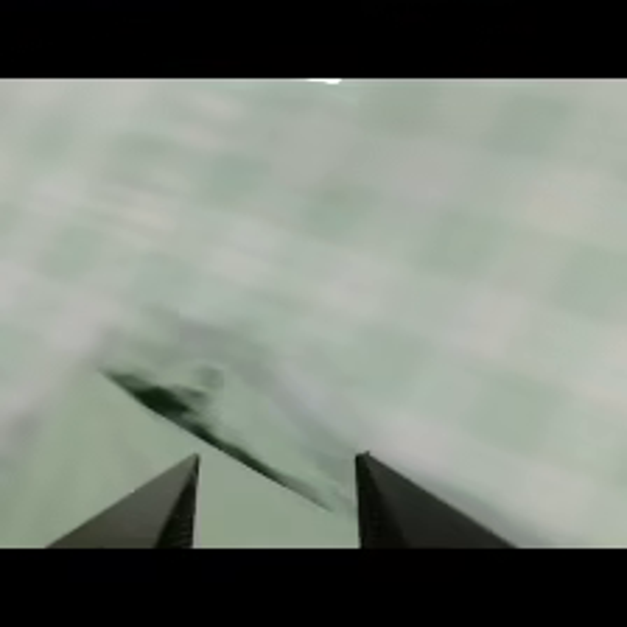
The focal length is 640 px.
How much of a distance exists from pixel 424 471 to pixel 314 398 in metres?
0.067

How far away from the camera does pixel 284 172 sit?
383 millimetres

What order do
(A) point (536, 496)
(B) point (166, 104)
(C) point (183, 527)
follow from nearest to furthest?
(C) point (183, 527)
(A) point (536, 496)
(B) point (166, 104)

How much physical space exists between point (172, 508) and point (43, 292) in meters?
0.283

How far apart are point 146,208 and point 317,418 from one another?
0.173m

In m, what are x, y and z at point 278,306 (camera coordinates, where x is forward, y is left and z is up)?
(0.362, -0.004, 0.024)

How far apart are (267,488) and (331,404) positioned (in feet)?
0.183

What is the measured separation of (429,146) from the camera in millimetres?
361

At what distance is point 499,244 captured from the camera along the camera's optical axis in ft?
1.112

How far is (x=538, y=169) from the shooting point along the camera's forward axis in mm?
342

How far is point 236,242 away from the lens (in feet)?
1.244

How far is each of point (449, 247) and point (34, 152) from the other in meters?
0.283

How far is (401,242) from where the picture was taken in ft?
1.157

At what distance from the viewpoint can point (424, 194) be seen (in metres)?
0.355

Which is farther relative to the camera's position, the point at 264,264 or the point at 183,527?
the point at 264,264

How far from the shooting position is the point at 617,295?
1.050 ft

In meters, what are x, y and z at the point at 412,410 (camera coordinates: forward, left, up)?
(0.331, -0.073, -0.031)

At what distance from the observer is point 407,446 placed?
32.8 centimetres

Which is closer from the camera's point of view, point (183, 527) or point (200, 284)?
point (183, 527)

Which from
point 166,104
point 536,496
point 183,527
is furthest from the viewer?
point 166,104

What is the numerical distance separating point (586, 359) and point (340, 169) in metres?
0.169

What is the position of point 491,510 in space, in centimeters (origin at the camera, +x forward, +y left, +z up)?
(31.3, -10.7, -7.9)
